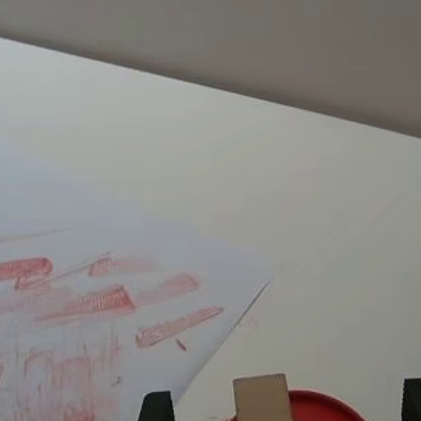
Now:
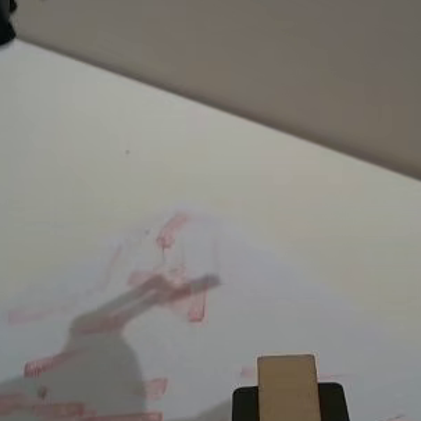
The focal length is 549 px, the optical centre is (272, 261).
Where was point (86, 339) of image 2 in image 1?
out of view
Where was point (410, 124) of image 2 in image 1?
[123, 16]
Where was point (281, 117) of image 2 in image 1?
[6, 24]
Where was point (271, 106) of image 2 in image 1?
out of view
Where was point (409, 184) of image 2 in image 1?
[131, 74]
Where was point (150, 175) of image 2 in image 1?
out of view
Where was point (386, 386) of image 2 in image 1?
[96, 233]
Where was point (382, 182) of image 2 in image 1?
[106, 75]
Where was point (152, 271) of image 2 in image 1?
out of view
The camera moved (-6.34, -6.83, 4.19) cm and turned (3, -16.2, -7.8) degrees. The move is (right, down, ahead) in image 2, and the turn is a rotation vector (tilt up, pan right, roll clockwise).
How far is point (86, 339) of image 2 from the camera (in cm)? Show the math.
Same point in image 1: out of view, so can't triangulate
Depth ≈ 30.1 cm
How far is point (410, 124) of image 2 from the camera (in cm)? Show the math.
Same point in image 1: (123, 16)
Lens distortion: small
With the camera's turn undone = (123, 16) rotated by (-3, 16.2, 7.8) degrees = (313, 49)
Parallax in x = 313 - 410 = -97 px
Pixels from centre = 313 - 272 = 41 px
Depth = (focal length × move right - pixels from centre × move ahead) / parallax = (549 × (-6.34) - 41 × 4.19) / (-97) = (-3480.66 - 171.79) / (-97) = -3652.45 / (-97) = 37.7 cm
